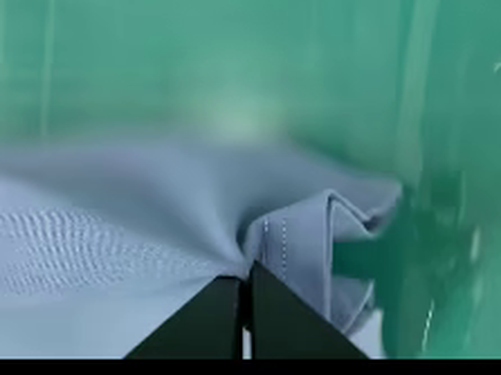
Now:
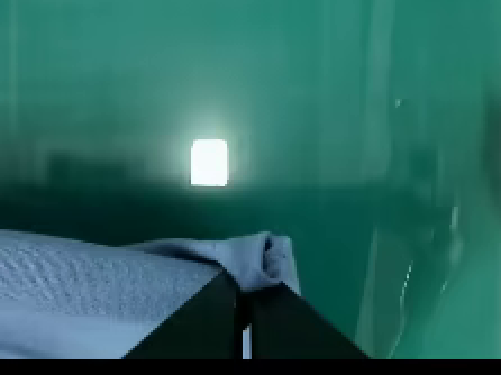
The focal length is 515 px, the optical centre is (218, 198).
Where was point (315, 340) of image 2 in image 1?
on the gripper
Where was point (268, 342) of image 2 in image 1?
on the gripper
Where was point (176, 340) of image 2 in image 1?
on the gripper
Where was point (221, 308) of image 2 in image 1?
on the gripper
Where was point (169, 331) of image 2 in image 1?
on the gripper
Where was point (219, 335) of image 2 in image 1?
on the gripper
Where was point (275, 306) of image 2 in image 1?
on the gripper
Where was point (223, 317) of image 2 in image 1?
on the gripper
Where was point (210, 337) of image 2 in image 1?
on the gripper
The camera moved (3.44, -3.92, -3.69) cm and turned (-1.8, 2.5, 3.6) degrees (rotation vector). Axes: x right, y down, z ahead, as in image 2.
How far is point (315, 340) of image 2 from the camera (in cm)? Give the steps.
Match in image 1: it moves with the camera, so can't triangulate
Depth by eye ≈ 11.1 cm
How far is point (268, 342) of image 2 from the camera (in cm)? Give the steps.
Match in image 1: it moves with the camera, so can't triangulate
Depth by eye ≈ 11.3 cm
